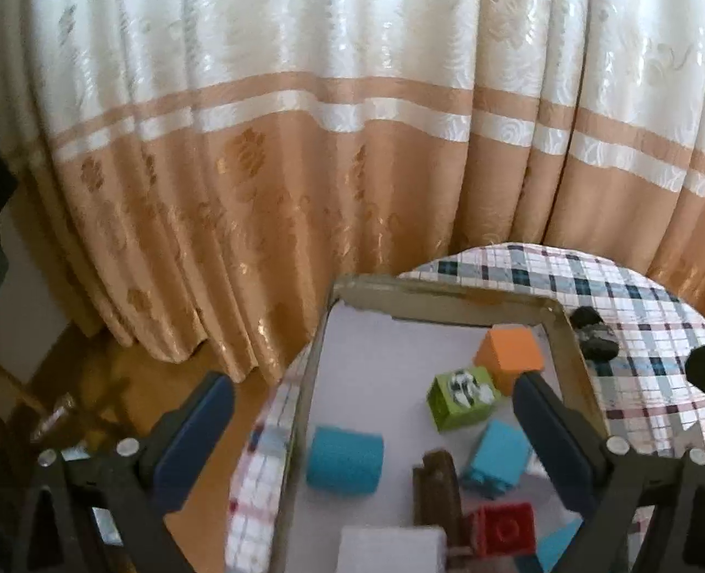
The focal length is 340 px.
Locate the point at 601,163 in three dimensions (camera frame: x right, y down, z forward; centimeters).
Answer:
(30.9, -15.3, 31.2)

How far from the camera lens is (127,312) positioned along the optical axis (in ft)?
2.506

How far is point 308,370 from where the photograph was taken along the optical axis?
8.17 inches

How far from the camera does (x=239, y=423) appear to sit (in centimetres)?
81.6

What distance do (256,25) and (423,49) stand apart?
9.16 inches

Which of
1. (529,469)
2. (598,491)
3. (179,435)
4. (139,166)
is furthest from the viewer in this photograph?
(139,166)

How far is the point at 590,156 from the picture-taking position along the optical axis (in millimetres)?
312

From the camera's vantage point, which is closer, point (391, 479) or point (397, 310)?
point (391, 479)

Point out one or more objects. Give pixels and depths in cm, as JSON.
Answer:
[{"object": "blue cylinder", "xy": [347, 459], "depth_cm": 16.2}, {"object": "red brick", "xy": [503, 530], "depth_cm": 12.6}, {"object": "white box", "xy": [390, 557], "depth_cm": 12.4}, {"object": "blue brick", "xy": [500, 456], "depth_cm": 16.7}, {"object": "tray", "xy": [305, 398], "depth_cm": 19.9}, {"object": "green studded brick", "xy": [462, 398], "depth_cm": 19.8}]

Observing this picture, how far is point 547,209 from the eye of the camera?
384mm

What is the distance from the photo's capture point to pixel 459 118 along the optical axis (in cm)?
33.9

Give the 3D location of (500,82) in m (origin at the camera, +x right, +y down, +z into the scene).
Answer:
(0.170, -0.238, 0.312)

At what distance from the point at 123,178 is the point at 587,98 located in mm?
794

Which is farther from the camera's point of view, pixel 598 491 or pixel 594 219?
pixel 594 219

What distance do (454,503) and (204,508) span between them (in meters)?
0.773

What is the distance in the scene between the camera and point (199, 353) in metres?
0.955

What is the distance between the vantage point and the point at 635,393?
8.67 inches

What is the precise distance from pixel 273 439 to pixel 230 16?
1.588ft
